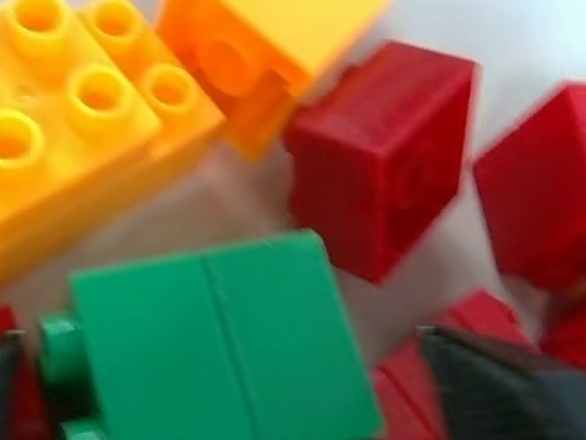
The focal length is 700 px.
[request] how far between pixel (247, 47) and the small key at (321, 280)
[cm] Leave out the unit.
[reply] no small key in view
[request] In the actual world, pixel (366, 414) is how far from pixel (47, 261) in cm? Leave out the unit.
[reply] 6.0
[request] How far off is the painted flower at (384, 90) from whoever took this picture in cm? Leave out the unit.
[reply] painted flower not found
